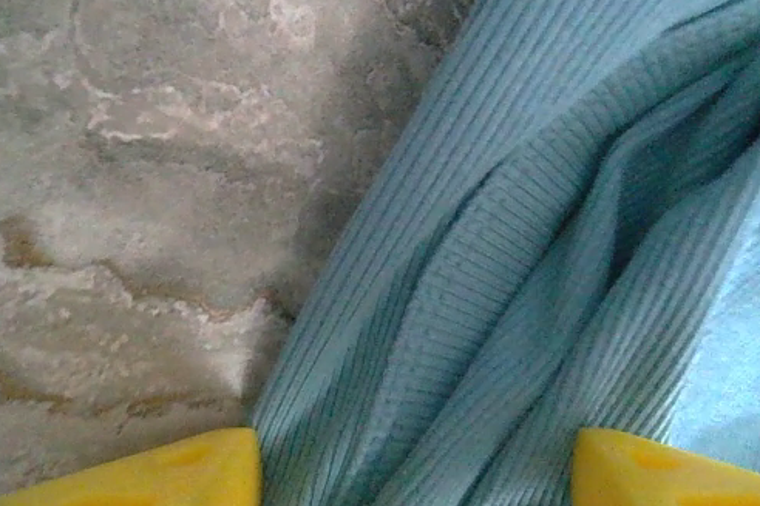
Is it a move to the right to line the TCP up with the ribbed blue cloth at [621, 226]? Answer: Yes
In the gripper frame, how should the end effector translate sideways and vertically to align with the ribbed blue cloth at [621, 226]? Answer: It's 0.033 m to the right and 0.031 m up.
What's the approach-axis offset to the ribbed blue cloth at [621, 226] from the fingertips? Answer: 0.020 m ahead.
